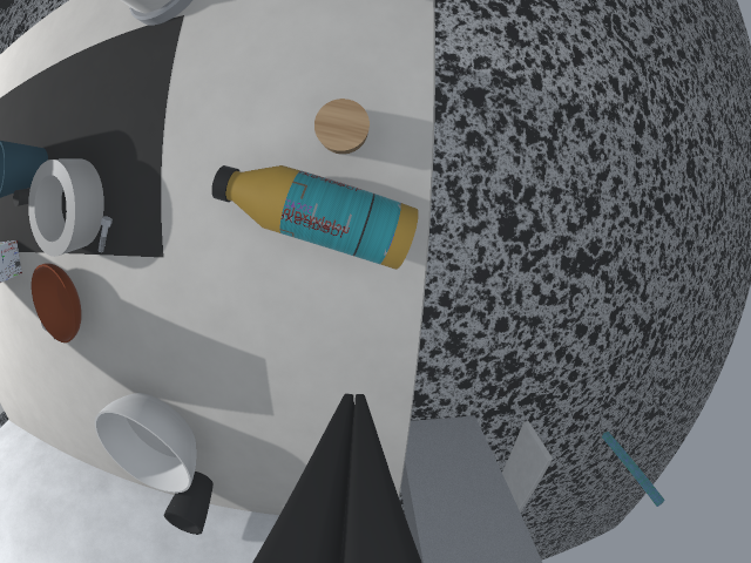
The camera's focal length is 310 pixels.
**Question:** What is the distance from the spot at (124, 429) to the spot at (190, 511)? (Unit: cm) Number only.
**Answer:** 16.2

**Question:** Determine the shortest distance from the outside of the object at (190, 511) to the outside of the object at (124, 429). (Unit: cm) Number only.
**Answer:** 1.3

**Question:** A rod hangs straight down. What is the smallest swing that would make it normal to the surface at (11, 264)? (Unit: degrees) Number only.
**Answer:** 90

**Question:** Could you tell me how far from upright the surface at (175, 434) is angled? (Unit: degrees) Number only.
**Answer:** 11

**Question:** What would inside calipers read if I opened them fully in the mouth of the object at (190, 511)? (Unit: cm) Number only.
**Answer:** 5.4

